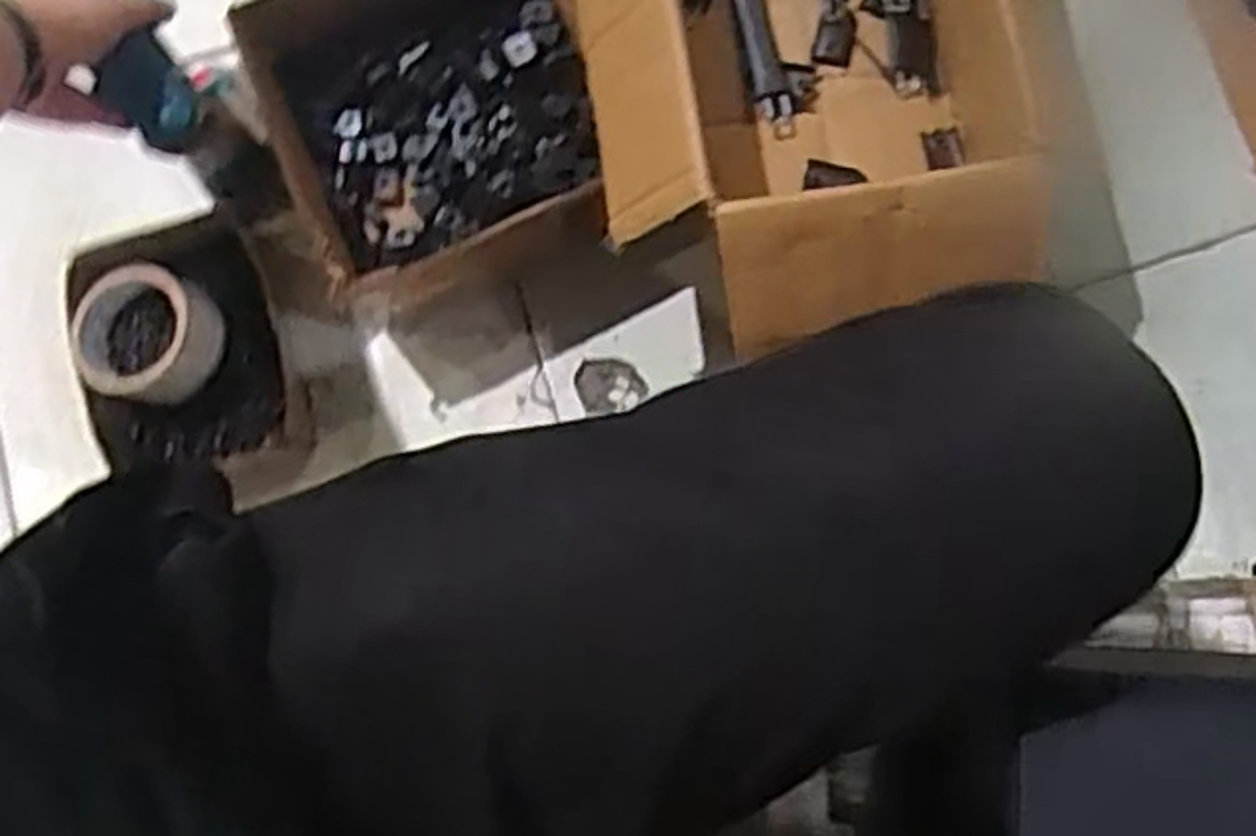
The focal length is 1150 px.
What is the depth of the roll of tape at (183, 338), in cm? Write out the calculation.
Edges: (69, 334), (227, 334)
Actual size ≈ 11.6 cm
Size in pixels = 227 − 69 = 158 px
Depth = focal length × actual size ÷ size in pixels = 1150 × 11.6 ÷ 158 = 84.4 cm
